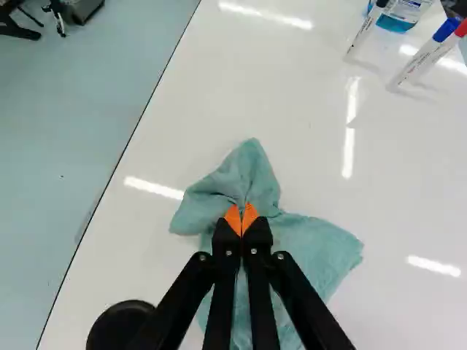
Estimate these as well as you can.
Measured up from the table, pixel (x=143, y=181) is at 0.0 inches.
